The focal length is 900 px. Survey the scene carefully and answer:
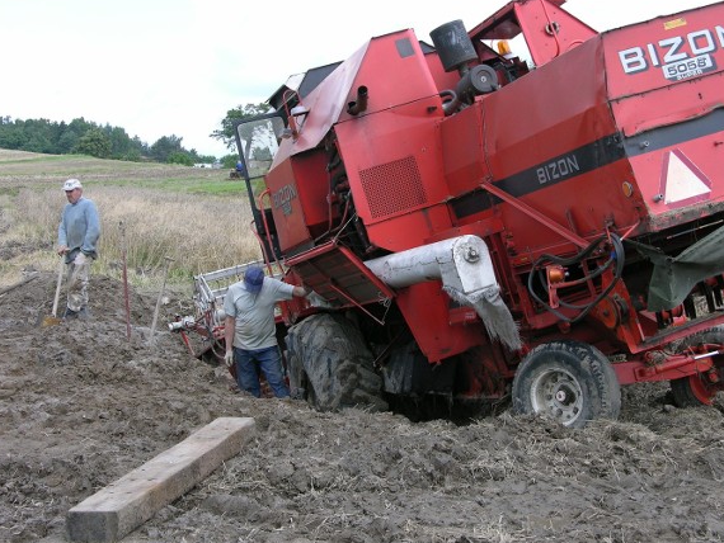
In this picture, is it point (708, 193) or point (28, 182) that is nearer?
point (708, 193)

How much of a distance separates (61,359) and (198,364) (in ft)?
4.83

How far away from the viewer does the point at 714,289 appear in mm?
6266

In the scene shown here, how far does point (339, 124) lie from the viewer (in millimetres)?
7002

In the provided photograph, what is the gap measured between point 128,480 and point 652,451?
113 inches

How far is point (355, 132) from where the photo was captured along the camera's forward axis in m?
7.01

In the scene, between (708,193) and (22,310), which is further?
(22,310)

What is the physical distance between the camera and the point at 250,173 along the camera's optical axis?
9224mm

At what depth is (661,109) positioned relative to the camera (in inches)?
218

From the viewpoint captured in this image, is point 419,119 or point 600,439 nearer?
point 600,439

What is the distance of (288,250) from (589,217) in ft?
11.6

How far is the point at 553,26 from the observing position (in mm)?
7190

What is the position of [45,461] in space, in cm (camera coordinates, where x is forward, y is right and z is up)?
(531, -186, -111)

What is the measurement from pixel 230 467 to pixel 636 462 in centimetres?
224

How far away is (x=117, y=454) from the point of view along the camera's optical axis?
17.9 feet

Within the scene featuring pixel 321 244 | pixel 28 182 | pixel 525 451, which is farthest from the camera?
pixel 28 182

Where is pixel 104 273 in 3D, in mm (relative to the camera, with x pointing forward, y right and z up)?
(16642, -4731, -34)

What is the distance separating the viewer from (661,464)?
16.0ft

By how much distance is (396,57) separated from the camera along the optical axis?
23.6 ft

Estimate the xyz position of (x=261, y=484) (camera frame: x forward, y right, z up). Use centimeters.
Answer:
(476, -53, -112)

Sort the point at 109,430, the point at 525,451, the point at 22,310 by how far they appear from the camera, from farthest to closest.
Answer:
the point at 22,310 → the point at 109,430 → the point at 525,451

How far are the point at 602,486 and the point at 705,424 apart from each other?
1.42 meters

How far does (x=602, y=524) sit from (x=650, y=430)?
186 cm
